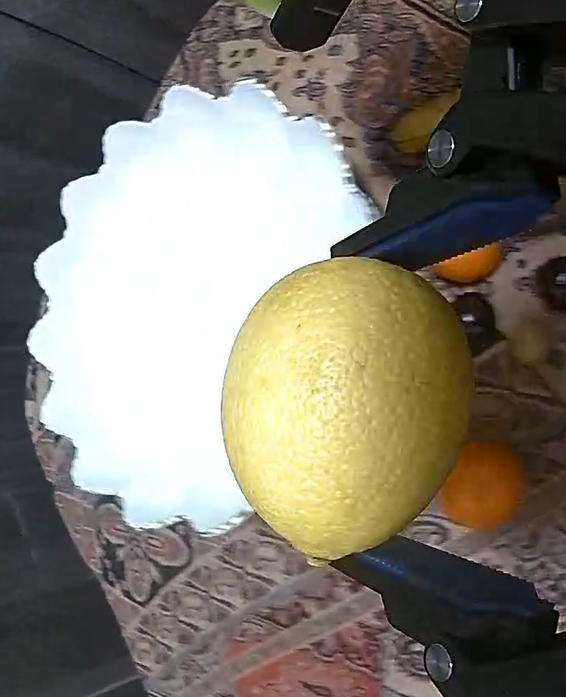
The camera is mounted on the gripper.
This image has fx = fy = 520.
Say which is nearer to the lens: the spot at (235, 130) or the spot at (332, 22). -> The spot at (332, 22).
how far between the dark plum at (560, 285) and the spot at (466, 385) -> About 173 millimeters apart.
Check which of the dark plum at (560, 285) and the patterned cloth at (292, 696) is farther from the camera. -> The patterned cloth, it's more distant.
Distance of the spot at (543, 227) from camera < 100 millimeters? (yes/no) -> No.
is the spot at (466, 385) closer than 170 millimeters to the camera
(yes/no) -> Yes.
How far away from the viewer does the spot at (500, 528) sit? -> 249 millimeters or so.
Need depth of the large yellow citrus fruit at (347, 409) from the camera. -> The camera is 84 millimeters from the large yellow citrus fruit at (347, 409).
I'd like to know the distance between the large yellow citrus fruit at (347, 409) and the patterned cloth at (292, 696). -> ~310 millimeters
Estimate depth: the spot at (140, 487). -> It's roughly 324 millimeters from the lens.
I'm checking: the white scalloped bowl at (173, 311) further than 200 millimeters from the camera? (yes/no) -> Yes.
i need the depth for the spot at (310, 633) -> Its depth is about 299 millimeters.
